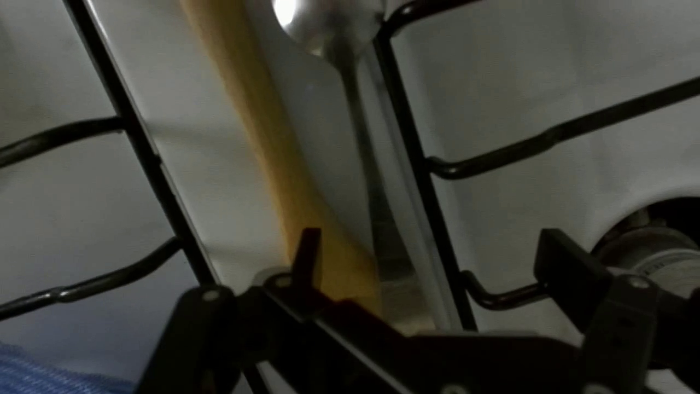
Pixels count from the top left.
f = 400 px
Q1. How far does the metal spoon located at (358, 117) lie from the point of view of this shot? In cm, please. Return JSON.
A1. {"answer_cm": 17.2}

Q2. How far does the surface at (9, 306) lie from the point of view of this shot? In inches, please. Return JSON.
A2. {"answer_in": 6.8}

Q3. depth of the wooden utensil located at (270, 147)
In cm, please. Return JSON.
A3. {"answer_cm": 16.3}

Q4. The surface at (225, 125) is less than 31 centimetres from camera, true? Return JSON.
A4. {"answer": true}

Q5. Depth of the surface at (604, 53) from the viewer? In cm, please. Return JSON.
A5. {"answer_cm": 19.0}

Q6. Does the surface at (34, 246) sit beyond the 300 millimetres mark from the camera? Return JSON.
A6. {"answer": false}

